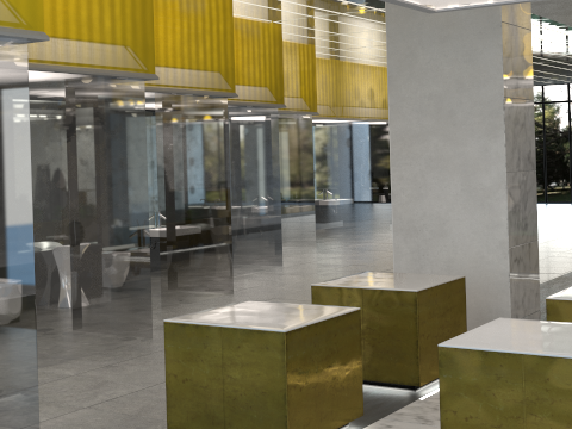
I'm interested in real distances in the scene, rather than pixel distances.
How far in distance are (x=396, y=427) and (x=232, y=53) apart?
36.6ft

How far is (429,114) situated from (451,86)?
49cm

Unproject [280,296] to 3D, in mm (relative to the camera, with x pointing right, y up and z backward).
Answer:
(-162, -1551, -19783)

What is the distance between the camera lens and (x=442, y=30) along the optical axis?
1443 centimetres

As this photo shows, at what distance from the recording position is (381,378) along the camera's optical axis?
38.8 feet

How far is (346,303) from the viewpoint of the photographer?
12.0 m

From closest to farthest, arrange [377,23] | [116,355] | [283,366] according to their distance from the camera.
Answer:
[283,366] < [116,355] < [377,23]

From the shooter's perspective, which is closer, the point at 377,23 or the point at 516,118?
the point at 516,118

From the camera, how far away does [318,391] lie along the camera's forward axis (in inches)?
373

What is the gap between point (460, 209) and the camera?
1449 cm

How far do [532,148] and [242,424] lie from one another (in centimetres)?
766

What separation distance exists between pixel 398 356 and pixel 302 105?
59.5 ft

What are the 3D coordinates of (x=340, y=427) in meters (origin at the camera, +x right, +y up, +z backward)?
(0.46, -1.99, -9.86)

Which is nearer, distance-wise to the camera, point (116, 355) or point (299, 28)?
point (116, 355)

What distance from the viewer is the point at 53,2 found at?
12.9 metres

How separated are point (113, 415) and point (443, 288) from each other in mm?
4142

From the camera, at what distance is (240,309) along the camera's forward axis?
33.4ft

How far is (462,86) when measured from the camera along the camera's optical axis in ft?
47.1

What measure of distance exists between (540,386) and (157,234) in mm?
16157

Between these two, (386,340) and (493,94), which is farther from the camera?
(493,94)

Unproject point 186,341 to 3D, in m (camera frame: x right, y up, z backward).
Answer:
(-0.94, -1.17, -9.43)

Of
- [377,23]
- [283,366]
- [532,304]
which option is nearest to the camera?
[283,366]

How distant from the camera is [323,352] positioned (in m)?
9.57
